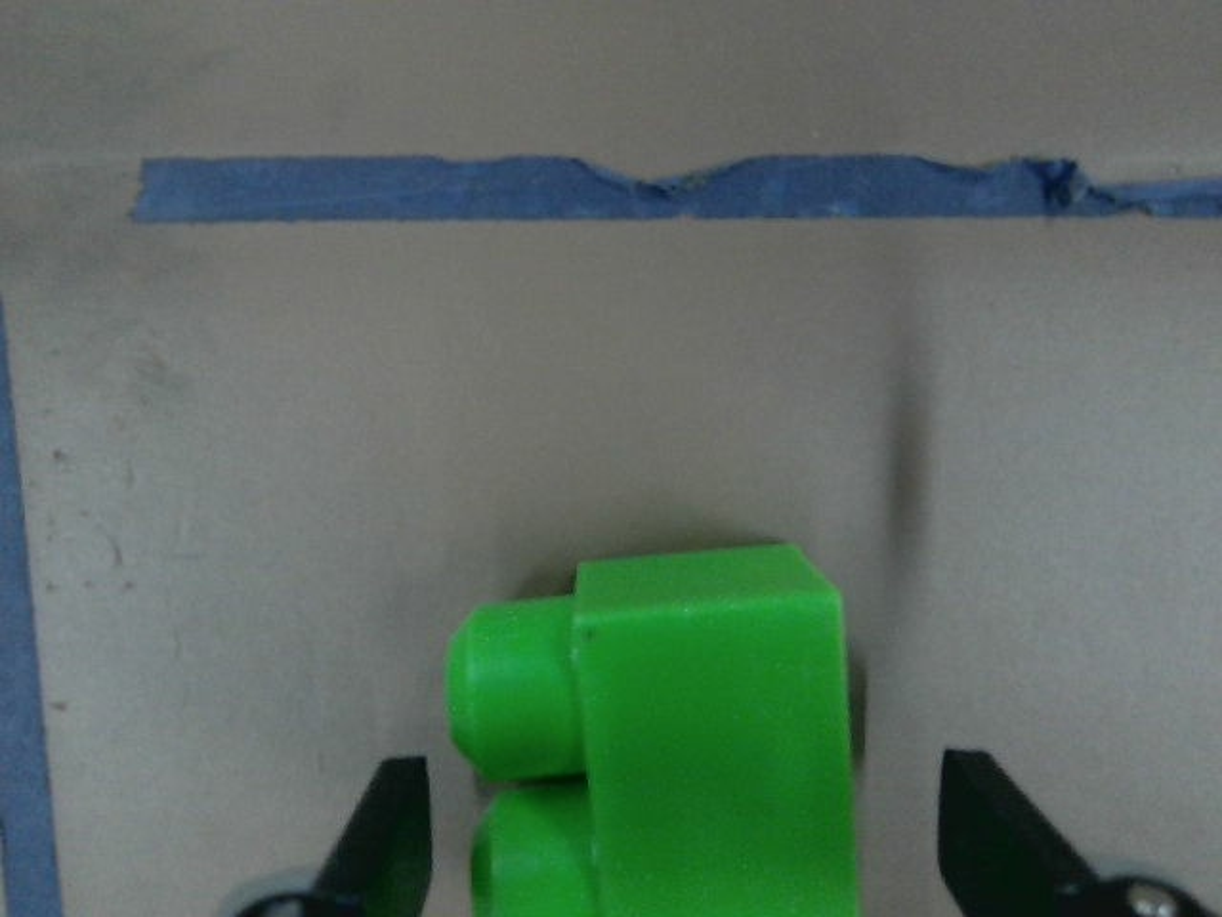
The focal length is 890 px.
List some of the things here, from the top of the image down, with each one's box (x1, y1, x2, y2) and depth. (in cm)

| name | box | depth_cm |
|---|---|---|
| blue tape strip | [132, 155, 1222, 224] | 14.7 |
| blue tape strip | [0, 304, 63, 917] | 16.2 |
| green toy block | [447, 544, 857, 917] | 12.5 |

